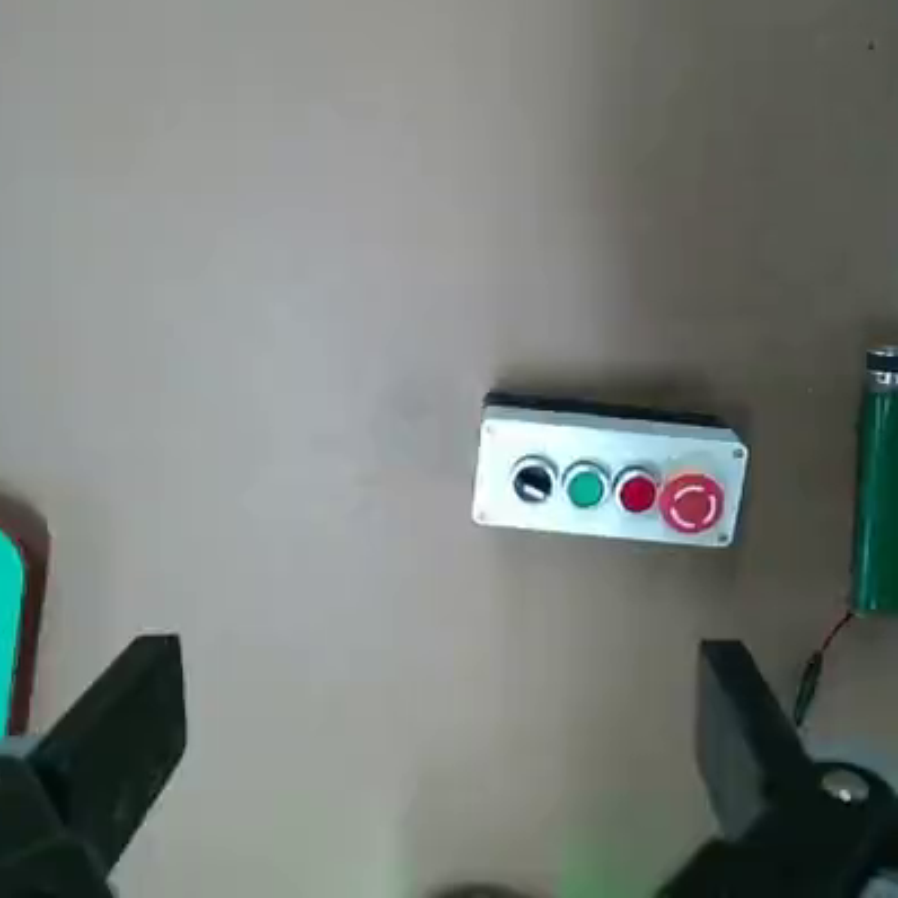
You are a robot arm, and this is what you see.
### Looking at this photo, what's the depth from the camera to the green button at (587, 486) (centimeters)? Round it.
About 55 cm from the camera.

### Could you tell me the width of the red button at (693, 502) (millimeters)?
Approximately 38 mm.

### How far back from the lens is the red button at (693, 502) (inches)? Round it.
Approximately 21 in.

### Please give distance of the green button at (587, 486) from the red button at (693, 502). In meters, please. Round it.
Best guess: 0.07 m.

